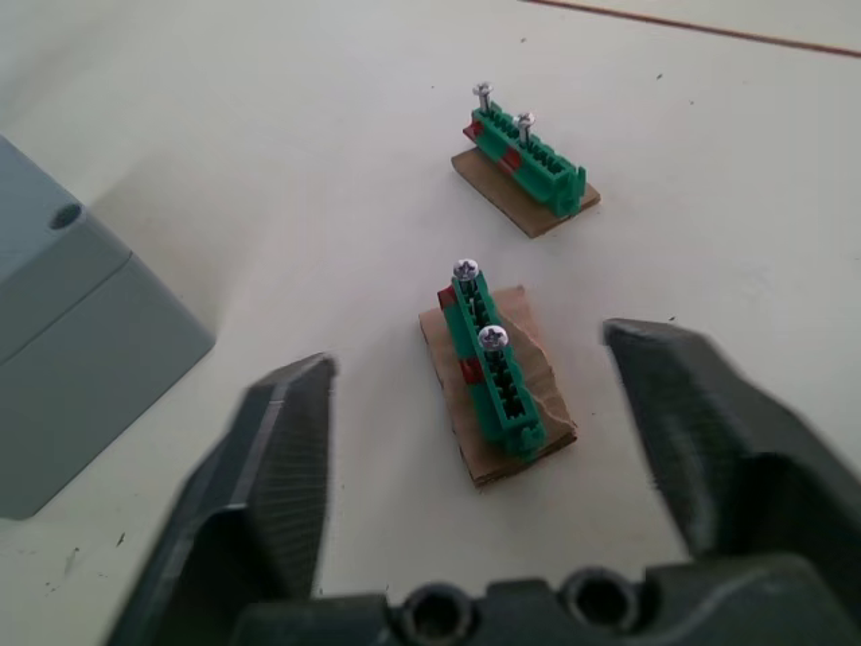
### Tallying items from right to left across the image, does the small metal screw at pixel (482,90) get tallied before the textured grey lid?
yes

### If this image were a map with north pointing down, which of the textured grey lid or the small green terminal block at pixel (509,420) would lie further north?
the small green terminal block

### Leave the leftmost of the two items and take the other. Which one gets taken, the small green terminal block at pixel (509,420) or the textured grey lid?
the small green terminal block

